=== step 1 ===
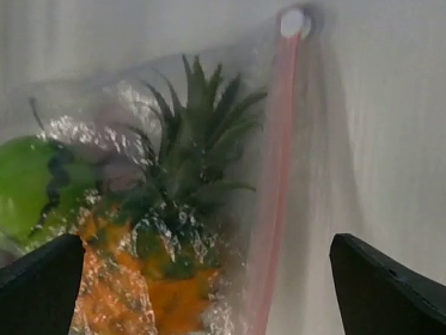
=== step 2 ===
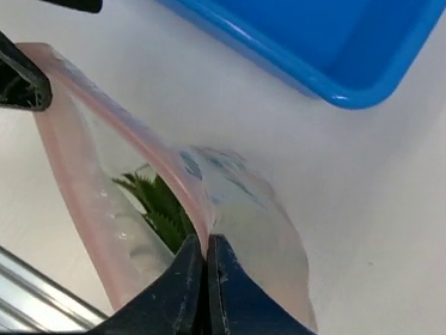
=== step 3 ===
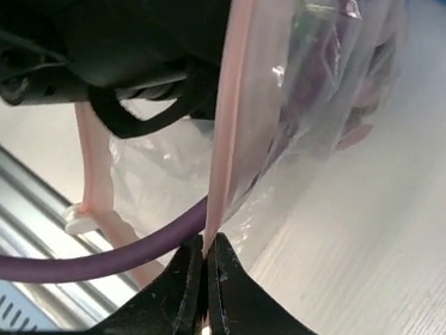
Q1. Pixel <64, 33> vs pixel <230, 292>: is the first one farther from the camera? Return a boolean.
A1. true

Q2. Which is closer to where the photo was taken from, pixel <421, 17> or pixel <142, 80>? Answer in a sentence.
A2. Between pixel <421, 17> and pixel <142, 80>, the lens is nearest to pixel <142, 80>.

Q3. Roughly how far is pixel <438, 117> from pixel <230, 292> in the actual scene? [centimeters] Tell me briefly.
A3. Between pixel <438, 117> and pixel <230, 292>, the distance is 32.1 centimetres.

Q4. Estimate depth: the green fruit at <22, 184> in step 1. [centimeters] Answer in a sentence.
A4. The green fruit at <22, 184> in step 1 lies at roughly 28.9 centimetres from the camera.

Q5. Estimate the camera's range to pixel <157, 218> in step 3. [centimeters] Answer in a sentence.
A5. As far as I can tell, pixel <157, 218> in step 3 is 40.1 centimetres from the camera.

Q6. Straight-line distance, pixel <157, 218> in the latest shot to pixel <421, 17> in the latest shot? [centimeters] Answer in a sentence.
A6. As the crow flies, pixel <157, 218> in the latest shot to pixel <421, 17> in the latest shot is 27.2 centimetres.

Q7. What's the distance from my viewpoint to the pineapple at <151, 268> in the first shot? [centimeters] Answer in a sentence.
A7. The pineapple at <151, 268> in the first shot lies at roughly 25.6 centimetres from the camera.

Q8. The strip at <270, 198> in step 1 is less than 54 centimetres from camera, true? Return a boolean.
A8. true

